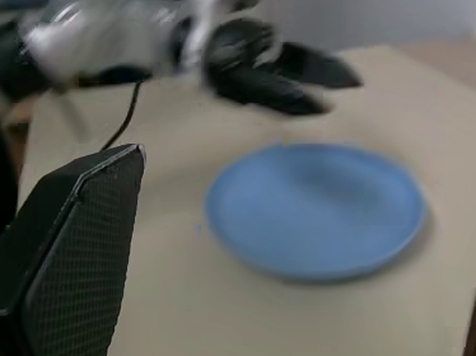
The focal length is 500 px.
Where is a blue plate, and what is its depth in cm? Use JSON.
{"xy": [321, 212], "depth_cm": 43.1}
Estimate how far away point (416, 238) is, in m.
0.41
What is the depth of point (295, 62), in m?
0.43
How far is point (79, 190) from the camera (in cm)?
7.3
